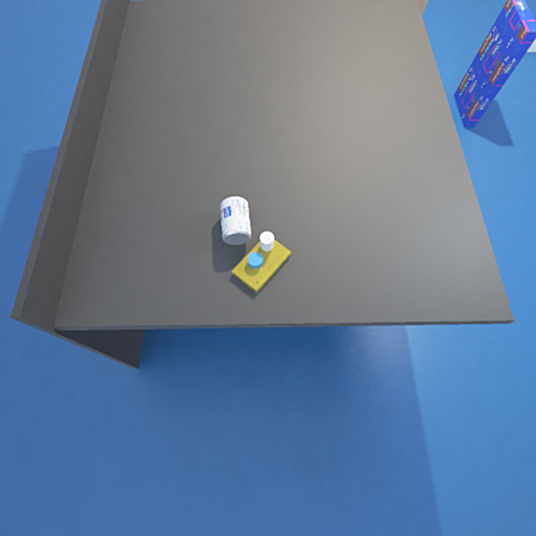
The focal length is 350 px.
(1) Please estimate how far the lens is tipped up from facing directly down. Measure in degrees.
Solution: About 24°.
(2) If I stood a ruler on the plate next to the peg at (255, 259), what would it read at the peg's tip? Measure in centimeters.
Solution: About 1.8 centimetres.
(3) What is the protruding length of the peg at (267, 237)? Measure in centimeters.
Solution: About 4.3 centimetres.
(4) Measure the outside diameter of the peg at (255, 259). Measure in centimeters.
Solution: About 3.8 centimetres.
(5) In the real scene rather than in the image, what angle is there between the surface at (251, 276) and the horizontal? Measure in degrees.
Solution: About 0°.
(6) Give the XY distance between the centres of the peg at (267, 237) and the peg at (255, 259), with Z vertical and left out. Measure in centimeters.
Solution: About 5.7 centimetres.
